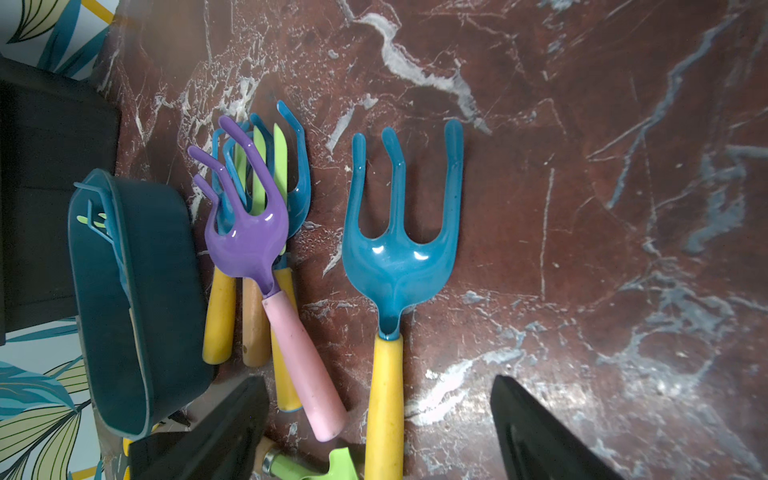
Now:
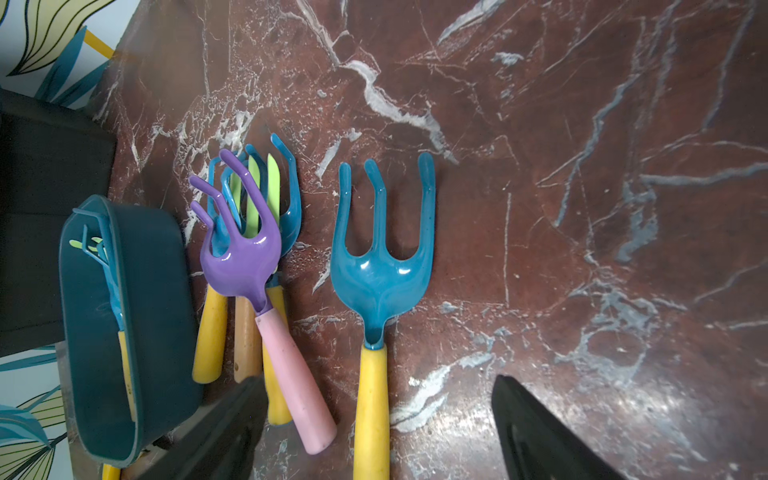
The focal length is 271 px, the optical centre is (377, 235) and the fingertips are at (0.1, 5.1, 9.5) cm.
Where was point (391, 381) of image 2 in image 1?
[406, 372]
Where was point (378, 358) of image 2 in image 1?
[393, 349]
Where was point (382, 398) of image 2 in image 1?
[397, 391]
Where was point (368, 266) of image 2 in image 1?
[384, 249]
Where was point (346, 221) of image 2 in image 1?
[360, 200]
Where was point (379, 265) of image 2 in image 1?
[395, 248]
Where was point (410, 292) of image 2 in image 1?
[430, 280]
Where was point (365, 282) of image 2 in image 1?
[379, 267]
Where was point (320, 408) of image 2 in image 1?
[330, 396]
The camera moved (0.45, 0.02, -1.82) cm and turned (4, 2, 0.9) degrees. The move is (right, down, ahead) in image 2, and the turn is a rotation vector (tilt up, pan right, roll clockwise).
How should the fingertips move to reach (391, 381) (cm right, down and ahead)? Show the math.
In image 1: (406, 372)
Lens distortion: small
Without the rotation = (406, 372) rotated by (-4, -2, -0.9) degrees = (400, 396)
Shift in y = 396 - 381 = 15 px
Pixels from centre = 396 - 235 = 161 px
Depth = (focal length * move down - pixels from centre * move ahead) / shift = (271 * 0.02 - 161 * (-1.82)) / 15 = (5.42 - (-293.02)) / 15 = 298.44 / 15 = 19.9 cm
Right of the camera ≈ 1.1 cm
Down from the camera ≈ 10.0 cm
Offset = (right, down, depth) - fingertips = (1.1, 10.0, 19.9) - (0.1, 5.1, 9.5) = (1.0, 4.9, 10.4) cm
If I closed now, would that point be between the fingertips? no
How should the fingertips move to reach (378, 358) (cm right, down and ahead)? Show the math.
In image 1: (393, 349)
Lens distortion: small
Without the rotation = (393, 349) rotated by (-4, -2, -0.9) degrees = (386, 372)
Shift in y = 372 - 358 = 14 px
Pixels from centre = 372 - 235 = 137 px
Depth = (focal length * move down - pixels from centre * move ahead) / shift = (271 * 0.02 - 137 * (-1.82)) / 14 = (5.42 - (-249.34)) / 14 = 254.76 / 14 = 18.2 cm
Right of the camera ≈ 0.1 cm
Down from the camera ≈ 7.6 cm
Offset = (right, down, depth) - fingertips = (0.1, 7.6, 18.2) - (0.1, 5.1, 9.5) = (0.0, 2.5, 8.7) cm
If I closed now, would that point be between the fingertips? no
